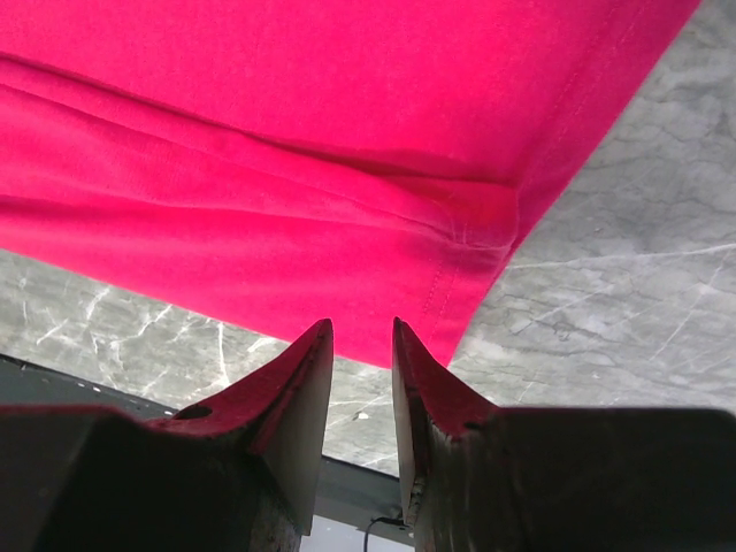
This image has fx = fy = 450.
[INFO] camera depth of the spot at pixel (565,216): 16.0 centimeters.
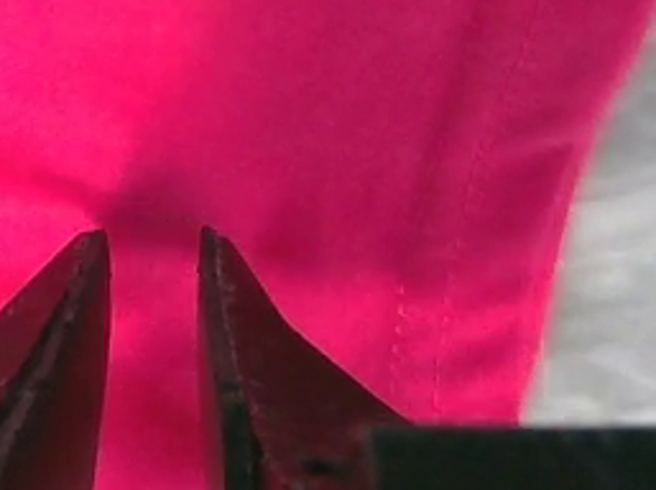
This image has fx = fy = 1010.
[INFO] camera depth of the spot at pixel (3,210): 14.7 centimeters.
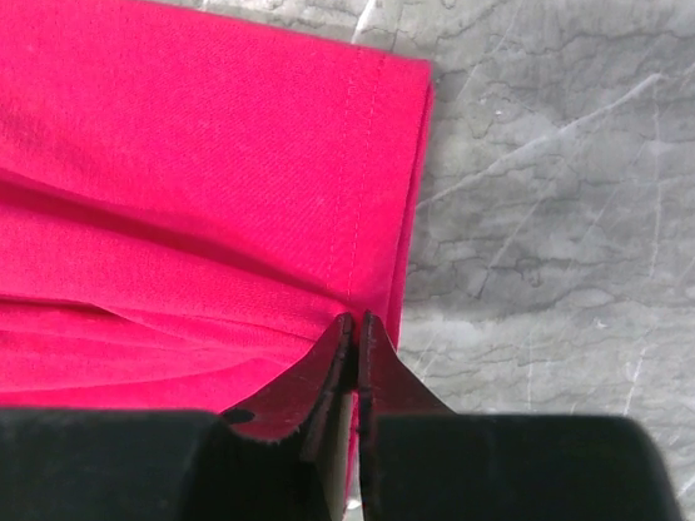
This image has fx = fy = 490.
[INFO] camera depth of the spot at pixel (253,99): 14.5 centimeters.
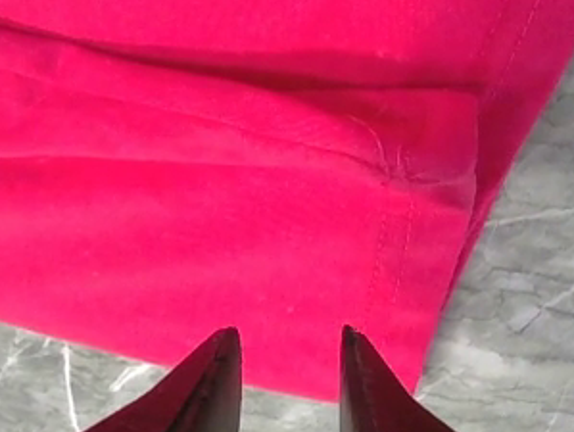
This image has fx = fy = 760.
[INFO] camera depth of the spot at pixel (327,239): 20.1 centimeters.
